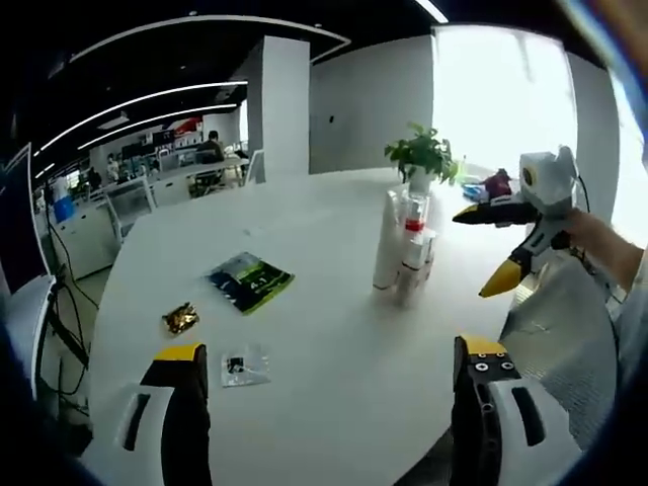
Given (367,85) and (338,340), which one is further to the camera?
(367,85)

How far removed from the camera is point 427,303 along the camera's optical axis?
0.331m

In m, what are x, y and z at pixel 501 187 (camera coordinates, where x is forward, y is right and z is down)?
(0.878, 0.965, -0.307)

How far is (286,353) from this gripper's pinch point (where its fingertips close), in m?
0.168

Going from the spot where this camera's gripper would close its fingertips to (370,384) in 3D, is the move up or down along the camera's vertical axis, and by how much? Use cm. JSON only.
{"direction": "down", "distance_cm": 11.8}

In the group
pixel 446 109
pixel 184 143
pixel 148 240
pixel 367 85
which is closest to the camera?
pixel 148 240

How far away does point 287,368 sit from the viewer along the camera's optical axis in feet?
0.762

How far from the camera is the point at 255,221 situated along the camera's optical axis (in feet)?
2.082

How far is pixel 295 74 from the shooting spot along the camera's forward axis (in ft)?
7.595

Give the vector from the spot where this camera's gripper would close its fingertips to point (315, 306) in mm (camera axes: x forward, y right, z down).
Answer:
(208, -19, 51)

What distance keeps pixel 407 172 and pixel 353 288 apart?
0.833m

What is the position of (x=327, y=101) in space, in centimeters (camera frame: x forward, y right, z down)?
(308.3, -2.1, -239.8)

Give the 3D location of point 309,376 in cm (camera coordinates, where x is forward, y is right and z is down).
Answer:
(22.4, -2.4, 16.2)

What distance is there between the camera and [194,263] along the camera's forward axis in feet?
1.392

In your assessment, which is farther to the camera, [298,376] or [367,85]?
[367,85]

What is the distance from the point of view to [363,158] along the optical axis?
300.2 centimetres

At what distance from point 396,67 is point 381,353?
3208 millimetres

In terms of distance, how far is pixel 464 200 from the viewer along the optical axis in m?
0.918

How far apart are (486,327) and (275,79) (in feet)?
10.483

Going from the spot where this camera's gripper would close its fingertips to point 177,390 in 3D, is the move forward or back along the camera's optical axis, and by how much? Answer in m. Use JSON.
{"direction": "back", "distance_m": 0.074}

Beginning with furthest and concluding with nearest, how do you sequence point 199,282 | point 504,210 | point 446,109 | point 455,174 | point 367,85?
point 367,85 > point 446,109 > point 455,174 > point 199,282 > point 504,210

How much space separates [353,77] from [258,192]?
2932mm

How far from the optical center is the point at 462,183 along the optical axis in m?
1.290

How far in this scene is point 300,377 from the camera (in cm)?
22.2

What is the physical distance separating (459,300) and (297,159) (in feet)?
9.949

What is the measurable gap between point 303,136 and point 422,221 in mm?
3018

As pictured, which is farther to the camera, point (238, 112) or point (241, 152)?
point (238, 112)
